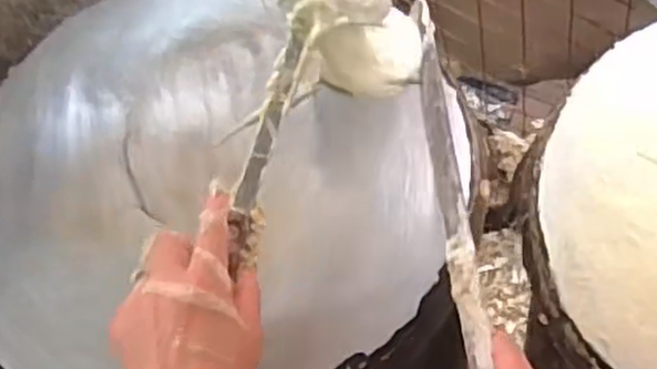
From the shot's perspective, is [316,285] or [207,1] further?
[207,1]

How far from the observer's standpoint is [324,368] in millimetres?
536

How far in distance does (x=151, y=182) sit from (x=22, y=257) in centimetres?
9.9

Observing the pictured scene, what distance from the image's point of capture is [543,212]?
1.837 feet

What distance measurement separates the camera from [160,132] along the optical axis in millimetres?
629

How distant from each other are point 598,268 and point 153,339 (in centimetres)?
29.1

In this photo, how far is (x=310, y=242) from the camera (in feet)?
1.930

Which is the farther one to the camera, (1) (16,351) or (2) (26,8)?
(2) (26,8)

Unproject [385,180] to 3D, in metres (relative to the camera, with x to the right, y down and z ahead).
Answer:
(0.042, -0.003, 0.591)

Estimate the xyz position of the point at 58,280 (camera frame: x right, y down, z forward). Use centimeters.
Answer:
(-18.0, 6.7, 58.1)

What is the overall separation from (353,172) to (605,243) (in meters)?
0.192

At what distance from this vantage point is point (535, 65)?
110.5 centimetres

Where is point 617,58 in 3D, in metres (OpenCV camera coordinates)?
(0.225, -0.099, 0.612)

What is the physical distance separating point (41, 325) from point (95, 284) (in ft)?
0.138

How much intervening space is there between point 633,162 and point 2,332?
449 mm

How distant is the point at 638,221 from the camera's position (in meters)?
0.543

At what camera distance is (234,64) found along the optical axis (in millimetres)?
648

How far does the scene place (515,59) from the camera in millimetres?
1114

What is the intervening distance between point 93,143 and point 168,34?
108mm

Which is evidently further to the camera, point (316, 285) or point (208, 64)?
point (208, 64)

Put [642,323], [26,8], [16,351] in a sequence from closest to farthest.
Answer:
[642,323] < [16,351] < [26,8]

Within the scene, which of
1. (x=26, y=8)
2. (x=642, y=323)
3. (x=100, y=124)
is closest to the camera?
(x=642, y=323)

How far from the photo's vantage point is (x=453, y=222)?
549 mm
